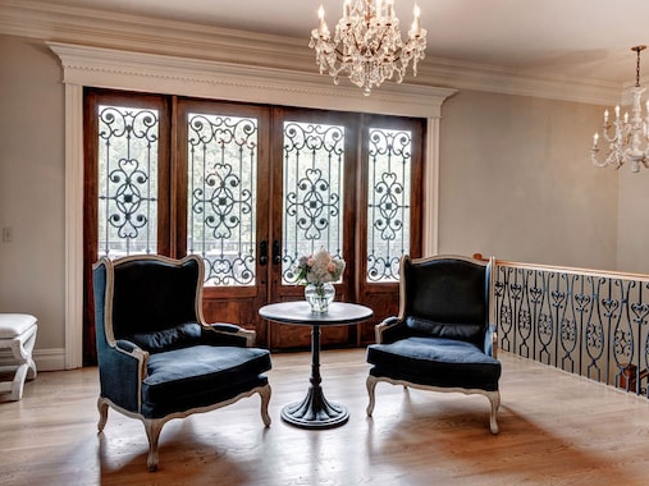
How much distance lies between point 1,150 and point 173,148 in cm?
130

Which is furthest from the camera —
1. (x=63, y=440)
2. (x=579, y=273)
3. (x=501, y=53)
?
(x=501, y=53)

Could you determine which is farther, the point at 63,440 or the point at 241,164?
the point at 241,164

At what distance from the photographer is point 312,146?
5115 mm

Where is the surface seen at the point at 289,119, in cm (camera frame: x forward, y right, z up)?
(503, -33, 117)

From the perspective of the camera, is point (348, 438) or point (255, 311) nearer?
point (348, 438)

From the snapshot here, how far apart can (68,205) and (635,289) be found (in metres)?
5.85

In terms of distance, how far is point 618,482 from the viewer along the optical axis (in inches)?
98.0

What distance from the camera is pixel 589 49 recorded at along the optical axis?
496 cm

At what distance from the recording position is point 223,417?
3293 mm

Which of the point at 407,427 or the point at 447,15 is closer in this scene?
the point at 407,427

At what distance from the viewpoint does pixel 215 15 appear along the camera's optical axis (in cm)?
434

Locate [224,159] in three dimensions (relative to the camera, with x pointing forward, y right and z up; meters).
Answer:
(4.82, -0.90, 0.76)

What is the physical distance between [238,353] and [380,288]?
2.48 meters

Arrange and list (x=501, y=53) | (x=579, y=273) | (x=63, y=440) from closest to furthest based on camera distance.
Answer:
(x=63, y=440), (x=579, y=273), (x=501, y=53)

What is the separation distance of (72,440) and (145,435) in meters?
0.38

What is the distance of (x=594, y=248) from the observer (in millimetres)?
6168

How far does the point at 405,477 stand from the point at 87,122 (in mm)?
3692

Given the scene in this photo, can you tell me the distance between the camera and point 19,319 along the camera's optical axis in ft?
12.4

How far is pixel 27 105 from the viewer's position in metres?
4.25

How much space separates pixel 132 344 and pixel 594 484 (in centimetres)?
238

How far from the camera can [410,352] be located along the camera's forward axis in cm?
328

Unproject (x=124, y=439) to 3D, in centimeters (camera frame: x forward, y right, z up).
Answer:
(294, -110, -109)
